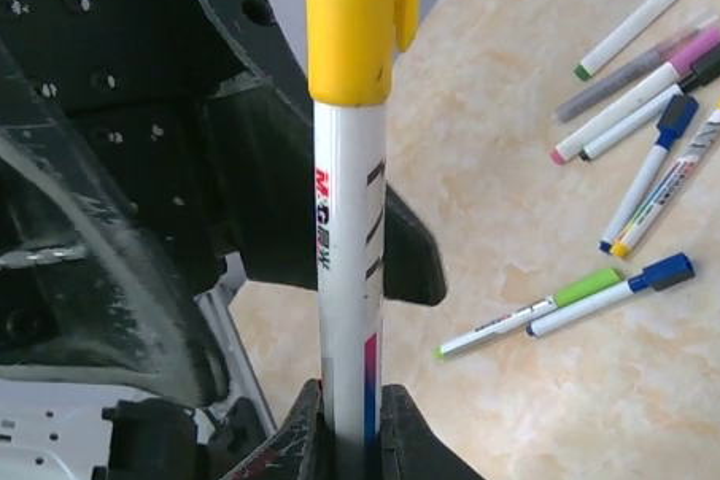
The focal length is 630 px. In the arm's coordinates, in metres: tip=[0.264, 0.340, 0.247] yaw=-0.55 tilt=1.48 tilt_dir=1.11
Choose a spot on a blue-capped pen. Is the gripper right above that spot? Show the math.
Blue-capped pen: at (682, 108)
Where the gripper would land: (364, 396)
Offset right in the picture: about 0.060 m
Offset up in the picture: about 0.237 m
Picture right, in the arm's axes = (cos(yaw), sin(yaw)) = (cos(-0.55), sin(-0.55)) = (0.853, -0.523)
Picture up, in the arm's axes = (-sin(yaw), cos(yaw)) = (0.523, 0.853)
Move = offset right * picture right + offset up * picture up = 0.060 * (0.853, -0.523) + 0.237 * (0.523, 0.853) = (0.175, 0.171) m
Goal = tip + move = (0.264, 0.340) + (0.175, 0.171) = (0.439, 0.511) m
Length of the move = sqrt(0.175^2 + 0.171^2) = 0.245 m
Lined up (within 0.02 m)? 0.245 >= 0.02, so no
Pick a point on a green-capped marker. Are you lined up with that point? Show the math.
Green-capped marker: at (604, 278)
Where the gripper would land: (364, 396)
Offset right in the picture: about -0.012 m, after correcting for the viewing angle (in raw pixels, the point is right of the landing spot)
Offset up in the picture: about 0.152 m
Picture right, in the arm's axes = (cos(yaw), sin(yaw)) = (cos(-0.55), sin(-0.55)) = (0.853, -0.523)
Picture up, in the arm's axes = (-sin(yaw), cos(yaw)) = (0.523, 0.853)
Move = offset right * picture right + offset up * picture up = -0.012 * (0.853, -0.523) + 0.152 * (0.523, 0.853) = (0.069, 0.136) m
Goal = tip + move = (0.264, 0.340) + (0.069, 0.136) = (0.333, 0.476) m
Length of the move = sqrt(0.069^2 + 0.136^2) = 0.153 m
Lined up (within 0.02 m)? 0.153 >= 0.02, so no
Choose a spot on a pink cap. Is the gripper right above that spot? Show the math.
Pink cap: at (709, 37)
Where the gripper would land: (364, 396)
Offset right in the picture: about 0.088 m
Offset up in the picture: about 0.278 m
Picture right, in the arm's axes = (cos(yaw), sin(yaw)) = (cos(-0.55), sin(-0.55)) = (0.853, -0.523)
Picture up, in the arm's axes = (-sin(yaw), cos(yaw)) = (0.523, 0.853)
Move = offset right * picture right + offset up * picture up = 0.088 * (0.853, -0.523) + 0.278 * (0.523, 0.853) = (0.220, 0.191) m
Goal = tip + move = (0.264, 0.340) + (0.220, 0.191) = (0.484, 0.531) m
Length of the move = sqrt(0.220^2 + 0.191^2) = 0.291 m
Lined up (within 0.02 m)? 0.291 >= 0.02, so no
